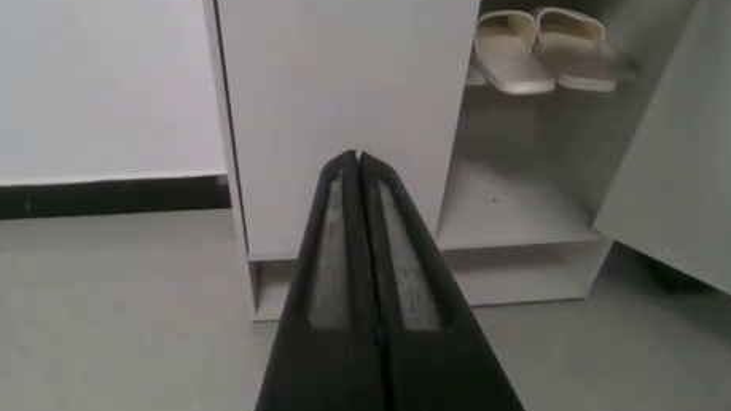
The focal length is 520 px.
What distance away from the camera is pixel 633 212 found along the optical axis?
67.4 cm

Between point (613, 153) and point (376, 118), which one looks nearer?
point (376, 118)

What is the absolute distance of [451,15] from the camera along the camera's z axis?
1.570 feet

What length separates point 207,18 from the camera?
1.388ft

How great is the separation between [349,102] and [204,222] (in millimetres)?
460

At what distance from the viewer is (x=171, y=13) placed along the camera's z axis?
0.69 m

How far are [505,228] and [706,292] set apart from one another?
37.2cm

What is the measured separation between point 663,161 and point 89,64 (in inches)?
29.57

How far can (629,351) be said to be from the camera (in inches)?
30.08

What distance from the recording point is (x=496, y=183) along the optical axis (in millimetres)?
790

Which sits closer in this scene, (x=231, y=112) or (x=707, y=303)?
(x=231, y=112)

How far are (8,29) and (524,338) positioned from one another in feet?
2.73

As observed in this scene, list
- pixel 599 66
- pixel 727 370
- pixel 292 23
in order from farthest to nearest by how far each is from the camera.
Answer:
pixel 727 370 → pixel 599 66 → pixel 292 23

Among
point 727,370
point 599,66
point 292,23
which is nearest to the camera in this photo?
point 292,23

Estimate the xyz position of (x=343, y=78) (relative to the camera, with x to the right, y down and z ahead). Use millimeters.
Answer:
(-22, -121, 497)

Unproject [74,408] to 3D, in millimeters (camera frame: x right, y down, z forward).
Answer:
(-369, 258, 632)

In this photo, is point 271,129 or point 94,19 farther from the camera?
point 94,19

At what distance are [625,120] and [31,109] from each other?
820 millimetres

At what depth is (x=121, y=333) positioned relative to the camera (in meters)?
0.71

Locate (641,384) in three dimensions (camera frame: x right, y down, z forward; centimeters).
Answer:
(36.0, 23.5, 72.7)

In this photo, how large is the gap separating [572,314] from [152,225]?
0.68m

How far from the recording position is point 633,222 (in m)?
0.68

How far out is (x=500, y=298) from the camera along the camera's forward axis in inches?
31.21
